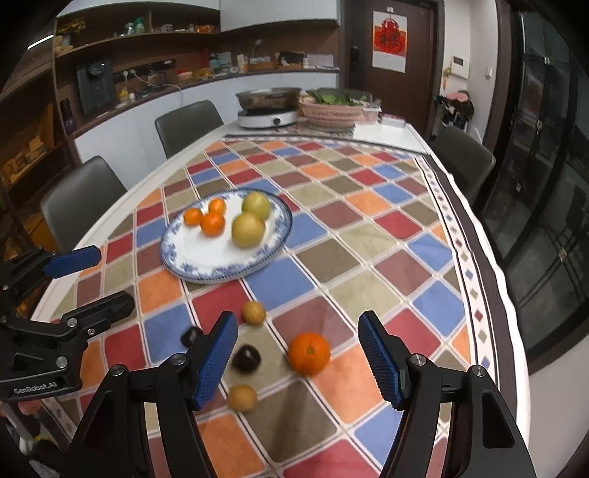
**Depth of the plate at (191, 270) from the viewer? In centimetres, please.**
28.2

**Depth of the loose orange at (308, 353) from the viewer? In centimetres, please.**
18.8

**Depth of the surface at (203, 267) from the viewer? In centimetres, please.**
29.0

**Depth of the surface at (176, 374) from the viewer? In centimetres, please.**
6.2

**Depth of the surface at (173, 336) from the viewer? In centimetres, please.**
22.6

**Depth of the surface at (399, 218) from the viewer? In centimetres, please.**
37.0

